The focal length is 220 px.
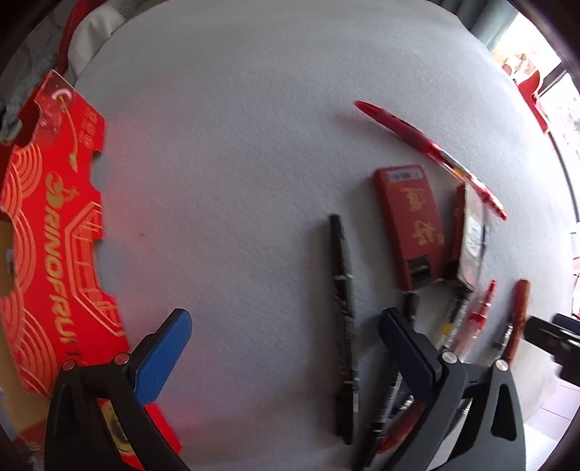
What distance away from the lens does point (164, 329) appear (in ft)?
0.30

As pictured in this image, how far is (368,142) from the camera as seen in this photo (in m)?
0.13

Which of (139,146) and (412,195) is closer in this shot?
(412,195)

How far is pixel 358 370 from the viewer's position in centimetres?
11.0

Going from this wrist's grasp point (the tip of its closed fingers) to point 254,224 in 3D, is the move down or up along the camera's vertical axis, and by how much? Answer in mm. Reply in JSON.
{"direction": "up", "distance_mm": 47}

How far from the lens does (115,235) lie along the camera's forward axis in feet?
0.41

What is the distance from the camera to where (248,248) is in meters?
0.12

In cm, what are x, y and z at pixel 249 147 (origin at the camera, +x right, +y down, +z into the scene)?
(-2.2, -6.2, 12.9)

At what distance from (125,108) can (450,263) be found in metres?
0.29

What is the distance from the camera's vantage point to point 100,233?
0.12 metres

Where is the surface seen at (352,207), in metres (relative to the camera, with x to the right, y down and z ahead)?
(0.038, -0.022, 0.122)

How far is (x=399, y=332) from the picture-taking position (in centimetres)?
9.0

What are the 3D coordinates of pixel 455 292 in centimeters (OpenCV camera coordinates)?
(11.3, 3.0, 11.3)

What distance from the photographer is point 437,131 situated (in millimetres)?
128

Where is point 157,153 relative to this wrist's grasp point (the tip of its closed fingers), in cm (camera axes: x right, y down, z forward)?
(-9.1, -10.2, 0.1)

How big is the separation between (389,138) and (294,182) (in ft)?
0.25

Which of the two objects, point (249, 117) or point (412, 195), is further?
point (249, 117)

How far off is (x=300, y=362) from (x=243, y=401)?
0.04 meters

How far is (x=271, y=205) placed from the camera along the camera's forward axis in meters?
0.12

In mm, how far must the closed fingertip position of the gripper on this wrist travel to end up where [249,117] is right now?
124

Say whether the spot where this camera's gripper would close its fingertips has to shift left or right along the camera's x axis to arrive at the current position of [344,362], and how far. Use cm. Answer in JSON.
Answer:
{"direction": "right", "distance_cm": 3.3}

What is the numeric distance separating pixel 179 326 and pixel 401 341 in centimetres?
11.1

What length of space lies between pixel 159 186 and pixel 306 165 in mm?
97

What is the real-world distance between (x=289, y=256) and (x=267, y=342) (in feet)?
0.16

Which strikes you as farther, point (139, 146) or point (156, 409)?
point (139, 146)
